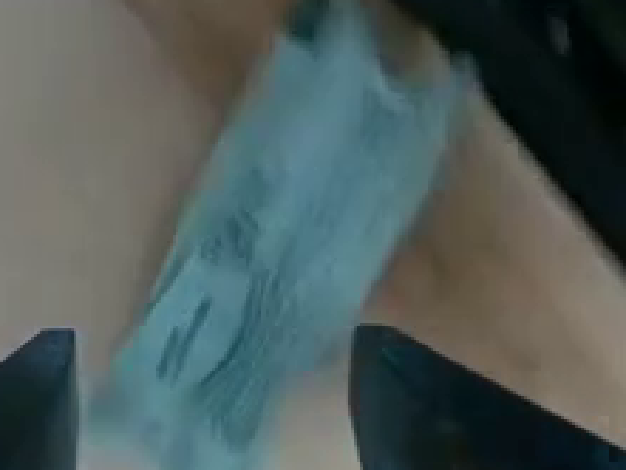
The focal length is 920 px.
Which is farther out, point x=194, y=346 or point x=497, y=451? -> Point x=194, y=346
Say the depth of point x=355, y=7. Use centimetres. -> 11.1 centimeters
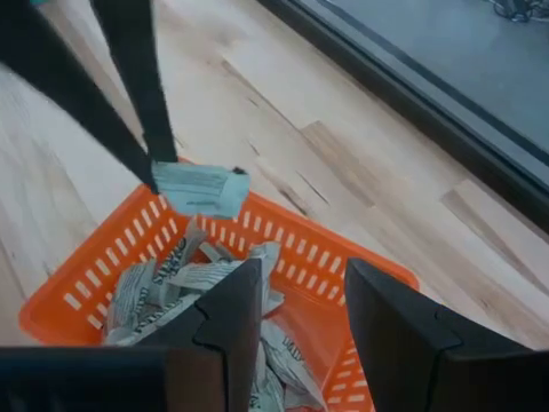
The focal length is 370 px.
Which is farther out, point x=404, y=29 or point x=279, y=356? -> Point x=404, y=29
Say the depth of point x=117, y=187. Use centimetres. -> 26.5 centimeters
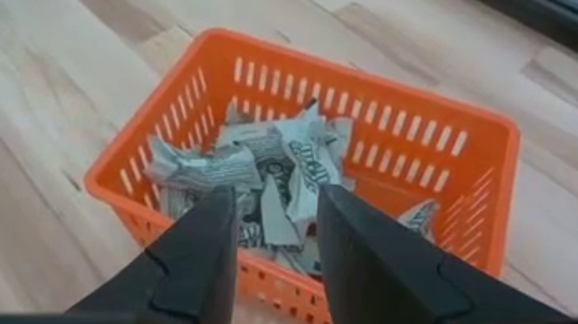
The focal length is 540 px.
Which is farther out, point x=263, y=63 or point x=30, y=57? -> Point x=30, y=57
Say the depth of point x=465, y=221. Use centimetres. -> 24.1 centimeters
